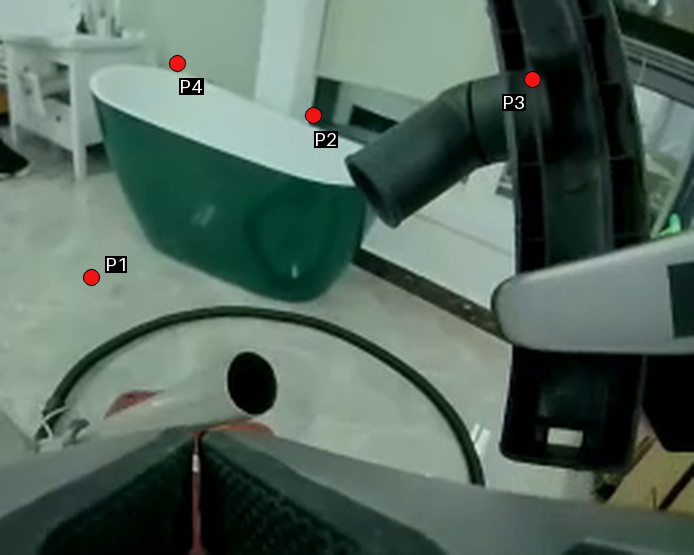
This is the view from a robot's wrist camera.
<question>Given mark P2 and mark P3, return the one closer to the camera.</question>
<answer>Mark P3.</answer>
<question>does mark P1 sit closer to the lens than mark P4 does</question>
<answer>Yes.</answer>
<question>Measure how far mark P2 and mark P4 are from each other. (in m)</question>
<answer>0.89 m.</answer>
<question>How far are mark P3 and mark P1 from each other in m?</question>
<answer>1.50 m.</answer>
